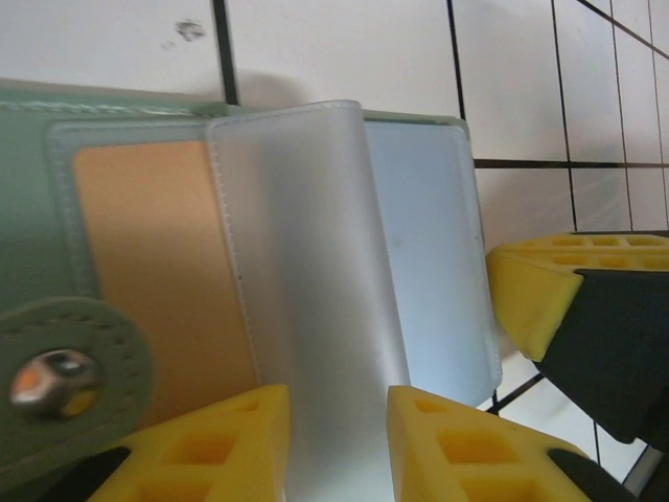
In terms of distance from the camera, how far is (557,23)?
0.735 ft

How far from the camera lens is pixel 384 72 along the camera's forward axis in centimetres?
13.4

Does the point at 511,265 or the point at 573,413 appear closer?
the point at 511,265

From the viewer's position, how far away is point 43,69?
2.99 inches

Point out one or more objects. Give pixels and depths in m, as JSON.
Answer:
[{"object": "frosted sleeve", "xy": [304, 263], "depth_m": 0.090}, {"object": "orange credit card", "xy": [147, 263], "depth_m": 0.081}, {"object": "metal snap", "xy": [47, 378], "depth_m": 0.061}, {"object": "blue-grey panel", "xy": [429, 241], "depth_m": 0.129}]

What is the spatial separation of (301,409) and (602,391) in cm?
9.8

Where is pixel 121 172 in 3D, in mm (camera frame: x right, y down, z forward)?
(-41, -16, 79)

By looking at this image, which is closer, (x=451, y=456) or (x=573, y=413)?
(x=451, y=456)

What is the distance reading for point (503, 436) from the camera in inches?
2.68

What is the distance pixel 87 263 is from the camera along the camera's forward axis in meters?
0.075

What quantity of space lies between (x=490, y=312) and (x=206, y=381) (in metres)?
0.105

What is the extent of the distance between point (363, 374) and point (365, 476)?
0.025 metres

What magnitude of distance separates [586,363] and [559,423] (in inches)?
3.89

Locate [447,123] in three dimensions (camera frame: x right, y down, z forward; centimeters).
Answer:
(4.0, -4.5, 14.3)

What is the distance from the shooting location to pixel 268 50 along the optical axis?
4.21 inches

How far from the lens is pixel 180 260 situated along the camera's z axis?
84mm

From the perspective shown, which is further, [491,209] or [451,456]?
[491,209]

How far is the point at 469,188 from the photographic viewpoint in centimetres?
14.4
